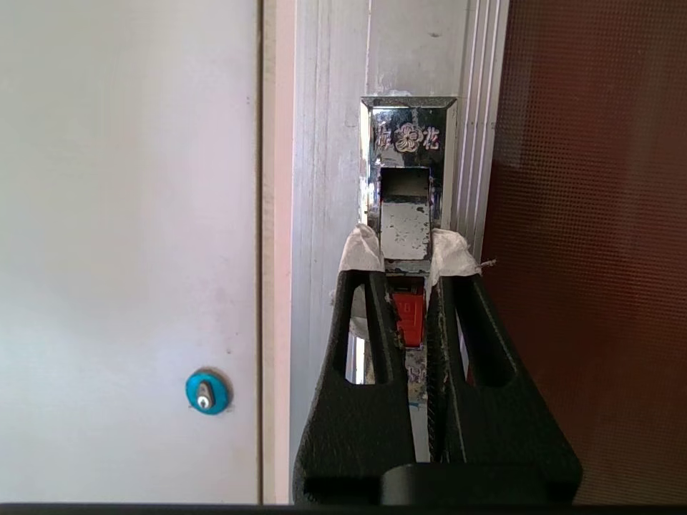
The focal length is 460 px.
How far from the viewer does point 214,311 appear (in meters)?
0.440

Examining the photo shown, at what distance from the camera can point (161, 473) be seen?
496 mm

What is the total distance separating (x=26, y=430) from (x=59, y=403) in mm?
62

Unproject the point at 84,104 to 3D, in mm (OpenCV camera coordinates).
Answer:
(-233, -138, 423)

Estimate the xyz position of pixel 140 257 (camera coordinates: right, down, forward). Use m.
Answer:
(-0.193, 0.000, 0.446)

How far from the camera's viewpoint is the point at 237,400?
1.517 feet

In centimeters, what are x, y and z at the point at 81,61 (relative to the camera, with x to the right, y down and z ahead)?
(-23.0, -17.2, 41.2)

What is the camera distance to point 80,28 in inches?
15.91

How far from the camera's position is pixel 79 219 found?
451 millimetres

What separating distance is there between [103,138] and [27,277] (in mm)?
172

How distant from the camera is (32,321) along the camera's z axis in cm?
48.9

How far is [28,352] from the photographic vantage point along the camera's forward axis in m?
0.498

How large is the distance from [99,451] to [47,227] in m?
0.246

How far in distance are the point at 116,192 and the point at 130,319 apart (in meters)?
0.125

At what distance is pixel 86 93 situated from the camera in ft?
1.375

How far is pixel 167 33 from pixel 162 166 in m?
0.110

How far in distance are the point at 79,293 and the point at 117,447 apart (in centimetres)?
17.2

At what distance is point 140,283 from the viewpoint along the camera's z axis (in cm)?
45.3
